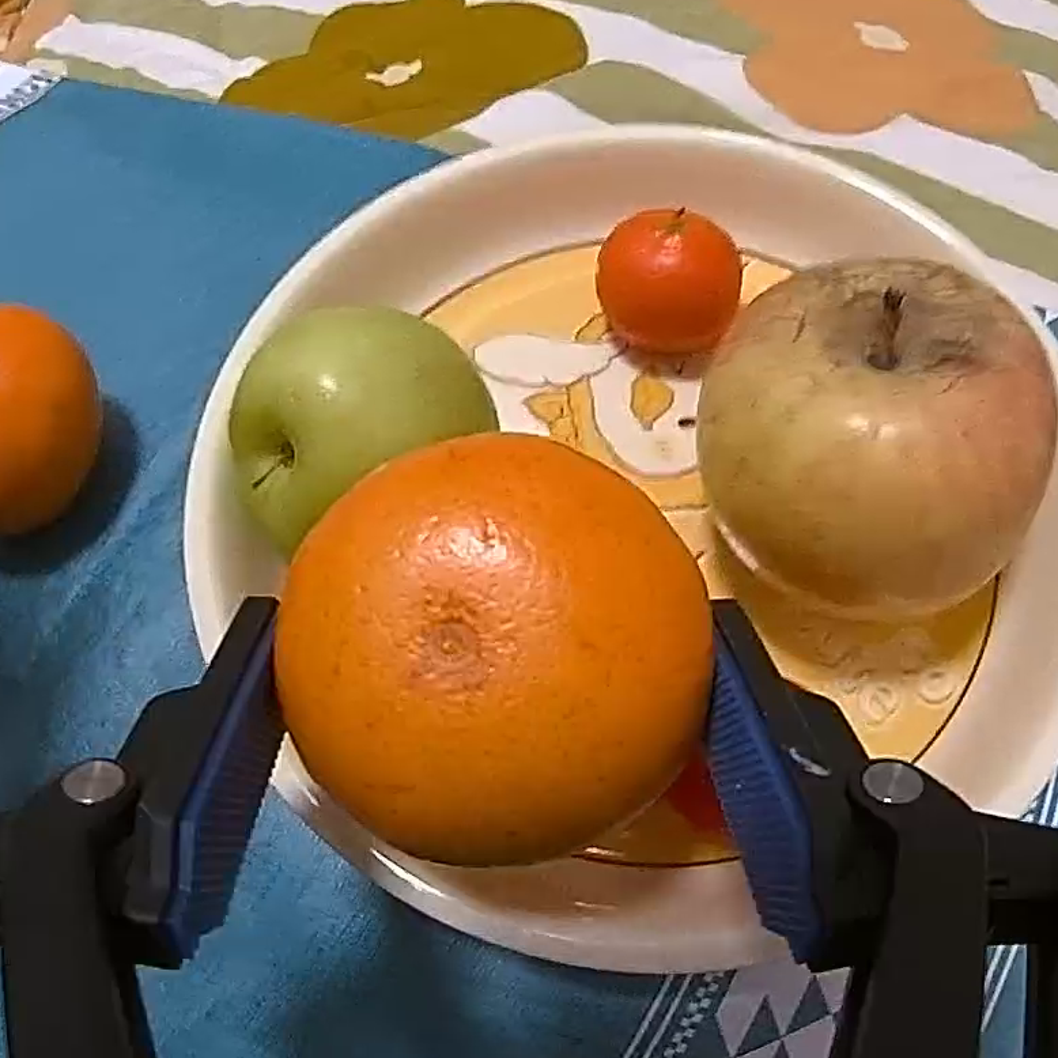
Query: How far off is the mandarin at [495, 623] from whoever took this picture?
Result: Around 3.6 inches
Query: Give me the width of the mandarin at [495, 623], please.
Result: Around 2.1 inches
